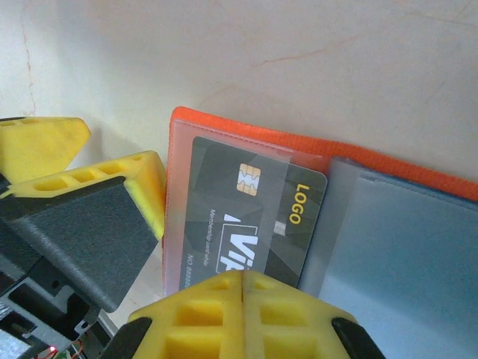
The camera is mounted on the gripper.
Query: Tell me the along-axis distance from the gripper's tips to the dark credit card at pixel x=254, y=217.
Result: about 2.0 cm
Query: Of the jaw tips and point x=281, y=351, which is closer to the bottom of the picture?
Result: point x=281, y=351
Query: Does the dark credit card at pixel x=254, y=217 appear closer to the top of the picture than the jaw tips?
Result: yes
